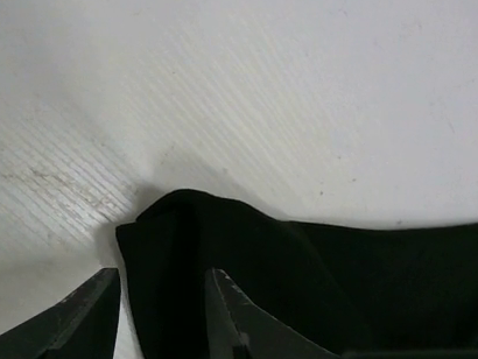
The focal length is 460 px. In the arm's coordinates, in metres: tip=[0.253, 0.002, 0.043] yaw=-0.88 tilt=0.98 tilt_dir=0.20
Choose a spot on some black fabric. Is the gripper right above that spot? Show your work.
Black fabric: at (471, 286)
Going straight down, the gripper lands at: (112, 267)
Offset right in the picture: about 0.288 m
Offset up in the picture: about -0.037 m
Picture right, in the arm's axes = (cos(yaw), sin(yaw)) = (cos(-0.88), sin(-0.88)) = (0.637, -0.771)
Picture up, in the arm's axes = (-sin(yaw), cos(yaw)) = (0.771, 0.637)
Move = offset right * picture right + offset up * picture up = 0.288 * (0.637, -0.771) + (-0.037) * (0.771, 0.637) = (0.155, -0.246) m
New position = tip + move = (0.253, 0.002) + (0.155, -0.246) = (0.408, -0.244) m
Length of the move = sqrt(0.155^2 + (-0.246)^2) = 0.291 m
Lined up (within 0.02 m)? 0.291 >= 0.02, so no
